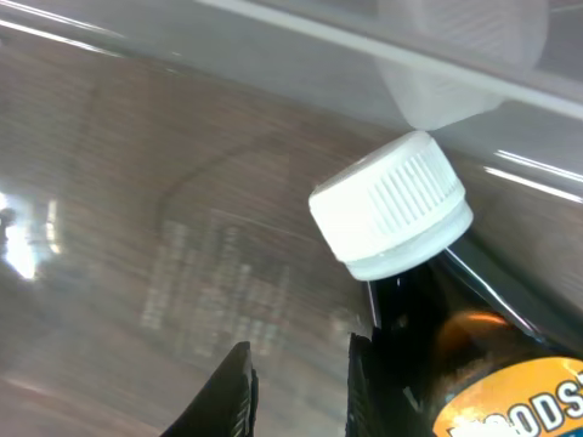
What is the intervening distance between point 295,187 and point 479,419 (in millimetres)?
68

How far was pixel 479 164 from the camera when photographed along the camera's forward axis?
0.105m

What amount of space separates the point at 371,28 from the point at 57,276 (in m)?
0.117

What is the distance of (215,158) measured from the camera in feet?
0.362

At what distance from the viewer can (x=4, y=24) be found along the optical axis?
108mm

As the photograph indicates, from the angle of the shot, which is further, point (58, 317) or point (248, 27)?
point (58, 317)

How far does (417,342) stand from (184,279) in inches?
2.70

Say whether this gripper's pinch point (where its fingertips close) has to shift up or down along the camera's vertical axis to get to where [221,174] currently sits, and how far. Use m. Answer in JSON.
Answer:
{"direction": "up", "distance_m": 0.047}

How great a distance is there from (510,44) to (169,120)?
91 mm

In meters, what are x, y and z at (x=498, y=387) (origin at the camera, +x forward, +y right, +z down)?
(0.077, 0.041, 0.033)

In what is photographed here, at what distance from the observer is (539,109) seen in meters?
0.100

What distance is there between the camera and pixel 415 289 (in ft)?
0.294

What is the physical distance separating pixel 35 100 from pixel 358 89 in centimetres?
9.2

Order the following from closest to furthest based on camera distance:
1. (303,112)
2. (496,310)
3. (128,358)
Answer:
(496,310), (303,112), (128,358)

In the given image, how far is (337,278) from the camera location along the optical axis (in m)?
0.115

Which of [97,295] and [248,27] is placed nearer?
[248,27]

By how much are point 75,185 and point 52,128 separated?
1.7 centimetres

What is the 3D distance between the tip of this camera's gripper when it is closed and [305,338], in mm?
25

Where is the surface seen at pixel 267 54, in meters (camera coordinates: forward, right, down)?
(0.103, -0.006, -0.043)

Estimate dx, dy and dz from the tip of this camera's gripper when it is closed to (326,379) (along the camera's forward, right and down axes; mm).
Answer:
(27, 12, 15)

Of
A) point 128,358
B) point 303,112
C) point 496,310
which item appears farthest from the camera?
point 128,358

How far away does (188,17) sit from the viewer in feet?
0.338

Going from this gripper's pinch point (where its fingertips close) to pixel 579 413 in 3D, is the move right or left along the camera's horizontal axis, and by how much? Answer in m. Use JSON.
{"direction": "right", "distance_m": 0.056}

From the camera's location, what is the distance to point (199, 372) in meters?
0.125

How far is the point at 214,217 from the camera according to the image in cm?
11.4

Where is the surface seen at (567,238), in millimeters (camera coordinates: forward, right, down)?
(107, 75, 5)
